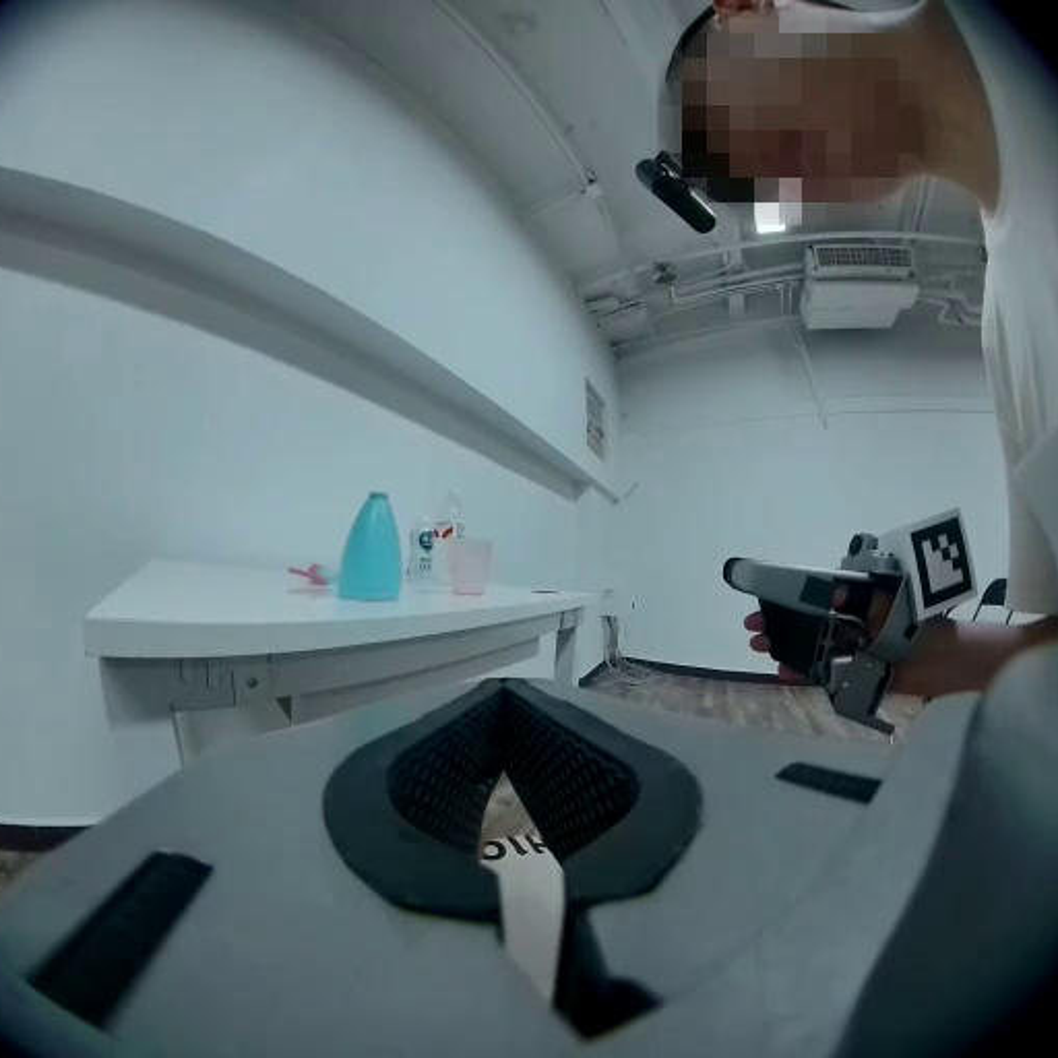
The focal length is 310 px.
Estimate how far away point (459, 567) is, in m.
0.53
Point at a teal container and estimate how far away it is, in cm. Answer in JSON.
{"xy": [370, 548], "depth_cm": 37.5}
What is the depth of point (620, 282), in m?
2.03
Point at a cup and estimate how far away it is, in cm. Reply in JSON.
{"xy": [472, 569], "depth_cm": 53.4}
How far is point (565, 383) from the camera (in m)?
1.85
